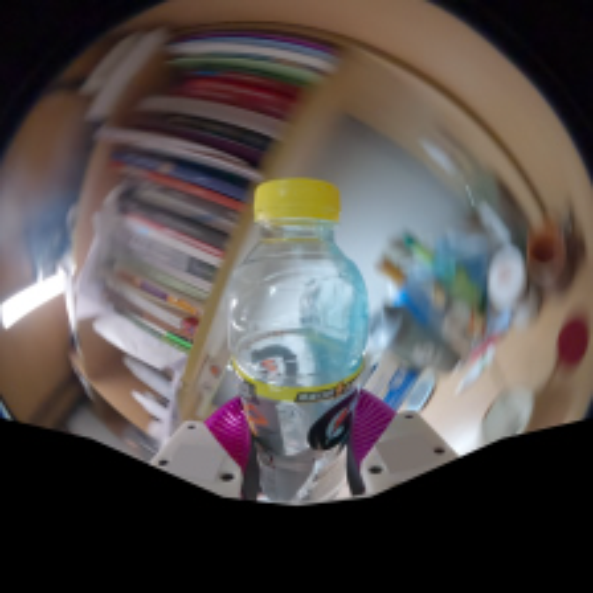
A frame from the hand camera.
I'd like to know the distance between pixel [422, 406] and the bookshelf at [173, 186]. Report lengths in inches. 24.4
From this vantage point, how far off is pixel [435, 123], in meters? 0.229
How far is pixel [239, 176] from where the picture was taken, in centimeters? 25.4
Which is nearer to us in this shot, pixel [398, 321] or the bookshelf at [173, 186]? bookshelf at [173, 186]
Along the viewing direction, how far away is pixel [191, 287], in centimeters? 34.5
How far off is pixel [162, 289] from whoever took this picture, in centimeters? 34.8
